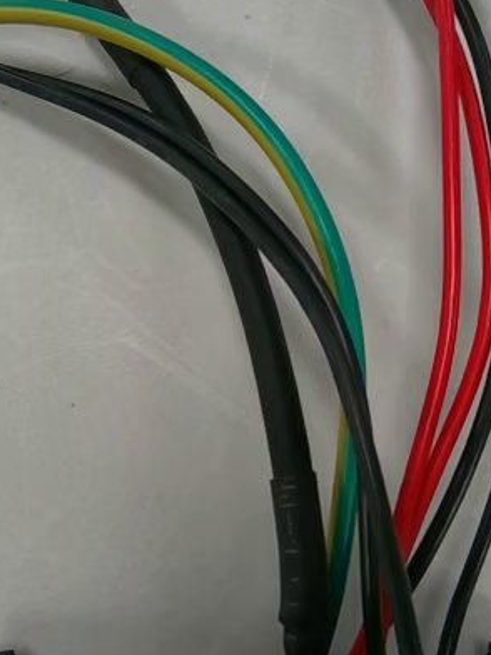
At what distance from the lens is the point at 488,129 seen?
0.319 ft

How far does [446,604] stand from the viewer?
97mm

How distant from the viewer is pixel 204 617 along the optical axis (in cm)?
9.6

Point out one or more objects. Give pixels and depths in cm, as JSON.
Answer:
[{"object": "harness", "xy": [298, 510], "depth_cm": 8.6}]

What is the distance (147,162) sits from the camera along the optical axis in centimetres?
10.3

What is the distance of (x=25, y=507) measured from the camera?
0.10 m

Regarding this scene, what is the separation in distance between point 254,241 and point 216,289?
1.3 cm

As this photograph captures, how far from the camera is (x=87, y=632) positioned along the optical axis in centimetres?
9.7

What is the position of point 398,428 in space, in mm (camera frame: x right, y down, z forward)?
(24, 16, 100)

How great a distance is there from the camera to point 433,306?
3.98 inches

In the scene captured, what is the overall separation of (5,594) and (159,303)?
50 mm

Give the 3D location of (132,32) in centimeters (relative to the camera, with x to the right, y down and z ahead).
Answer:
(-1.6, -4.1, 9.4)

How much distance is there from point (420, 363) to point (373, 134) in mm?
36

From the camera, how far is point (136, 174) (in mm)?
103

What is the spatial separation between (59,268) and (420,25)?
6.7 cm
